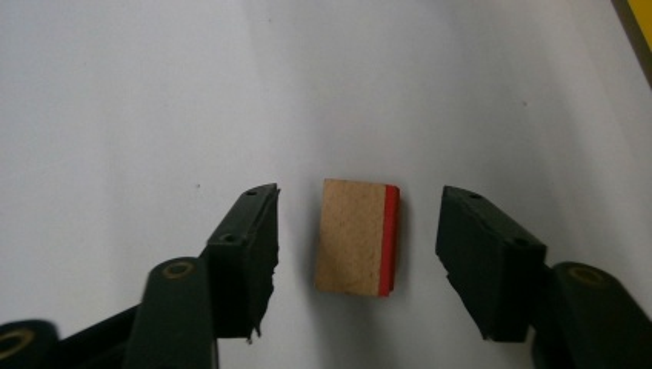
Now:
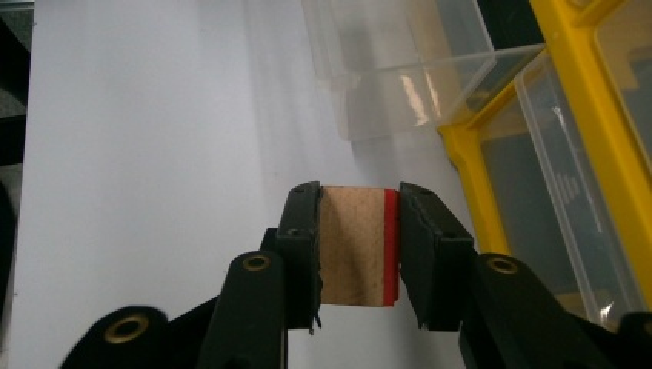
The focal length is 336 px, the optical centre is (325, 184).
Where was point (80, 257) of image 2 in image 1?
out of view
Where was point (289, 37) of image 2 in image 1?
out of view
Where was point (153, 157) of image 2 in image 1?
[71, 23]
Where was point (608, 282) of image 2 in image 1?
out of view
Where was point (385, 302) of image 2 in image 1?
on the gripper
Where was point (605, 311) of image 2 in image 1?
out of view
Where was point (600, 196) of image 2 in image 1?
out of view
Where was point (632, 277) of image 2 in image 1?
out of view
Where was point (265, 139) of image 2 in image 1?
out of view
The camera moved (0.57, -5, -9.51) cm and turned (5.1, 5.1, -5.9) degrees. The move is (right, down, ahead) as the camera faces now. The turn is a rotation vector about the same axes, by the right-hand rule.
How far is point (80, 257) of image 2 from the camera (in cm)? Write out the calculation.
Same point in image 1: out of view, so can't triangulate
Estimated depth ≈ 21.8 cm
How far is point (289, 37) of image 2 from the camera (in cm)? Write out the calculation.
Same point in image 1: out of view, so can't triangulate
Estimated depth ≈ 26.5 cm
